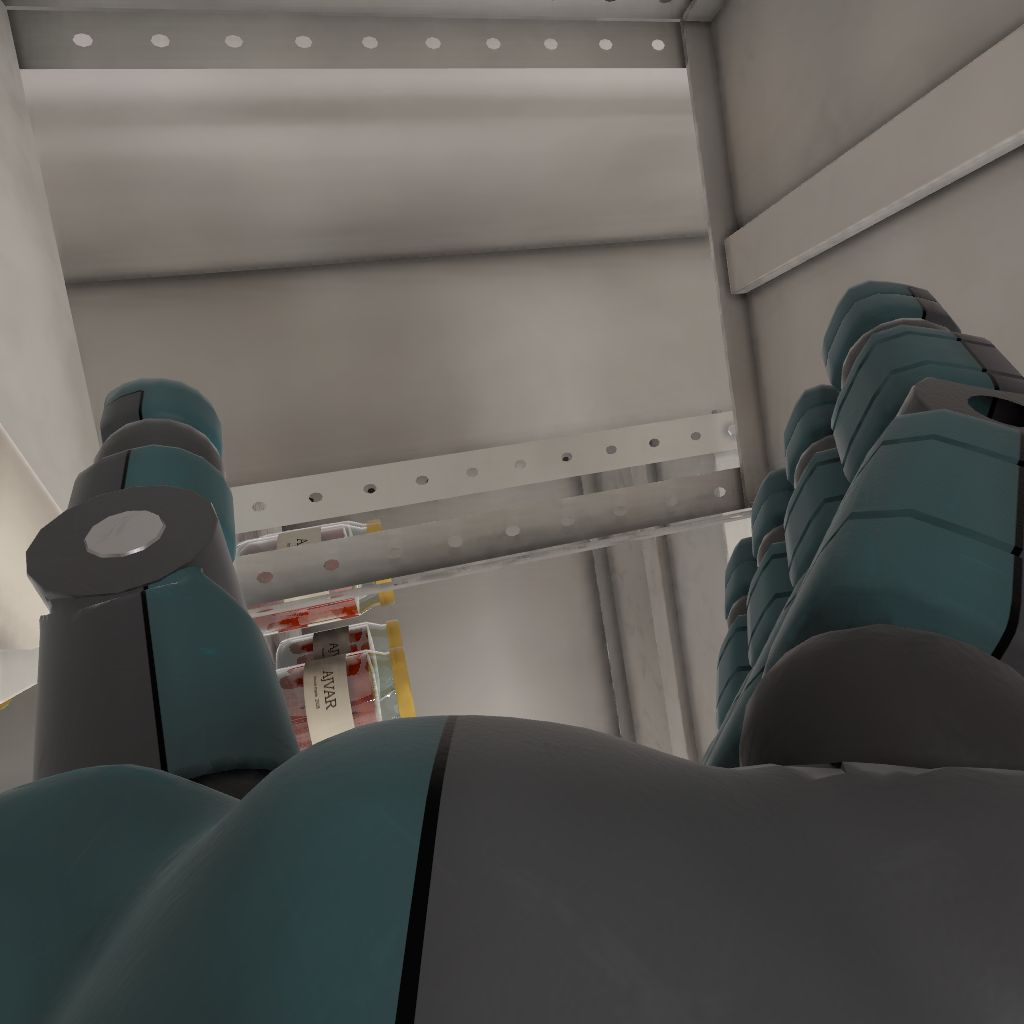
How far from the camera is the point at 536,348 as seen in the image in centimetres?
86.0

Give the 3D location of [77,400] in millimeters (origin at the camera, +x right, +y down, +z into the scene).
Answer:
(-240, -62, 321)

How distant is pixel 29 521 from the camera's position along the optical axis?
18.7cm

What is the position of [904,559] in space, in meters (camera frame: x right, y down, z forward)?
(0.038, 0.005, 0.056)

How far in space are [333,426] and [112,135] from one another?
38.6 centimetres

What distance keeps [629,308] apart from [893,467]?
2.903 feet

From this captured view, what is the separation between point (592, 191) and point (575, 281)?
0.17m

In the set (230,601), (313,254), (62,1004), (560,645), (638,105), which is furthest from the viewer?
(560,645)

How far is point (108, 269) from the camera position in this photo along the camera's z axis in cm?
69.8

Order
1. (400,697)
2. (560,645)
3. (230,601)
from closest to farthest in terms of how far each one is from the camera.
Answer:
(230,601) < (400,697) < (560,645)

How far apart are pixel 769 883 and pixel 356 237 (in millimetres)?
805

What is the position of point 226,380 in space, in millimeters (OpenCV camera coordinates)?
(-375, -173, 763)

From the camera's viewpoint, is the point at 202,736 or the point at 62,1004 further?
the point at 202,736

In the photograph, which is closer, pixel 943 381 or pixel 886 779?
pixel 886 779

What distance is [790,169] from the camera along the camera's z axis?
37.0 centimetres

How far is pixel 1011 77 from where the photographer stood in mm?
235

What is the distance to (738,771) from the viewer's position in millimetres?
44

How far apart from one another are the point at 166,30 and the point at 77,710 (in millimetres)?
432

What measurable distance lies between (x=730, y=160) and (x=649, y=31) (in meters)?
0.11

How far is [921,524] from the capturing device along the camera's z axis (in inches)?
2.39

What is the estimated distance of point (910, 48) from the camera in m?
0.28

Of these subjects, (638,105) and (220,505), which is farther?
(638,105)

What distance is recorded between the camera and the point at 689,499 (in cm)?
43.2
